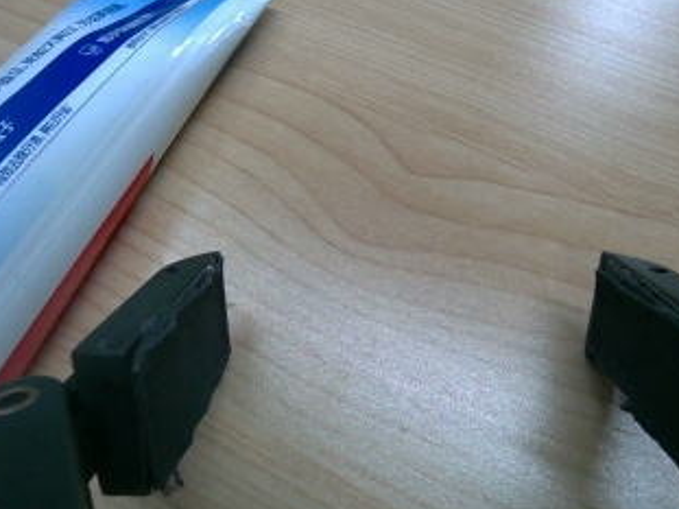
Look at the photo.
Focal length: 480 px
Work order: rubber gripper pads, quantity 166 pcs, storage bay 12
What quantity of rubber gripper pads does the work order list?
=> 166 pcs
Depth estimate for pixel (304, 398), please. Measure in centimetres. Roughly is fine. Reply in plain English.
=> The camera is 10 cm from pixel (304, 398).
What is the distance between the camera and pixel (208, 14) in centimetres? Roughly is fine. Reply in plain English.
=> About 14 cm.
Where along the depth axis is pixel (551, 483), counting from the camera in centimetres? Roughly is fine. Reply in plain English.
=> 9 cm or so.
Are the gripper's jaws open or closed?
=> Open
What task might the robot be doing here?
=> Possibly reaching for the tube
Measure pixel (359, 241) to the tube seen at (44, 134), straight line. Measure in centimetres. Roughly is fine. Reply in plain English.
=> I'd say 7 cm.
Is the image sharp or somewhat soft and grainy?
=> Somewhat soft and grainy
